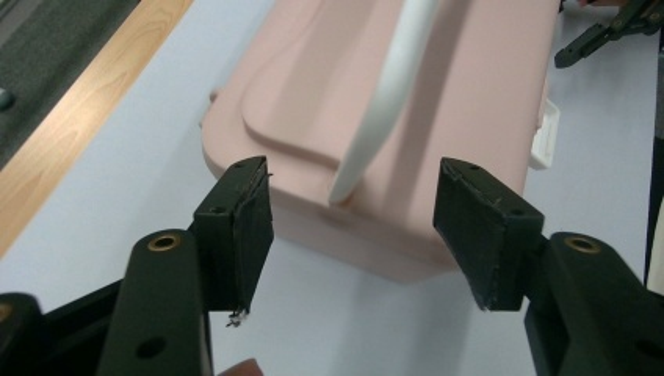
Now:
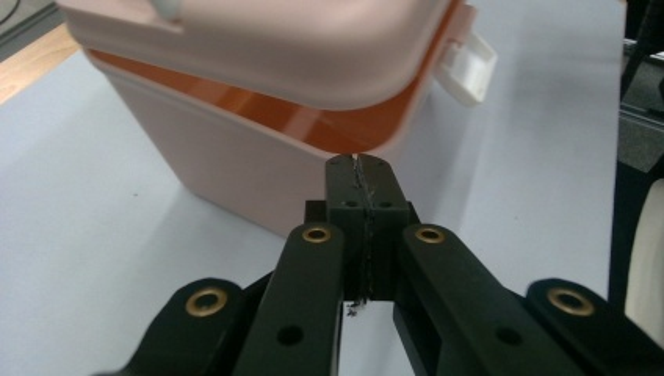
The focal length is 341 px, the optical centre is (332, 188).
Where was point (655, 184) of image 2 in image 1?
out of view
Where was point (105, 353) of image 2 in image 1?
out of view
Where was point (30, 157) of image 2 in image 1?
[121, 212]
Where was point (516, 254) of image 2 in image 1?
hidden
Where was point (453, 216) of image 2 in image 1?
hidden
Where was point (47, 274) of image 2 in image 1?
hidden
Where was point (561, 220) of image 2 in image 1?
[602, 225]
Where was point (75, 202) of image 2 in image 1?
hidden
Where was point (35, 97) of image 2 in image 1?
[105, 149]
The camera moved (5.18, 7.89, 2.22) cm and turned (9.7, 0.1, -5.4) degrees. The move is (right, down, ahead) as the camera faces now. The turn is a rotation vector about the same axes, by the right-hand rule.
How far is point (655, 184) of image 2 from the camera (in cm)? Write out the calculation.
Same point in image 1: out of view, so can't triangulate
Depth ≈ 39.8 cm
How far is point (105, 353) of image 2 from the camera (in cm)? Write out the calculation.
Same point in image 1: out of view, so can't triangulate
Depth ≈ 20.2 cm
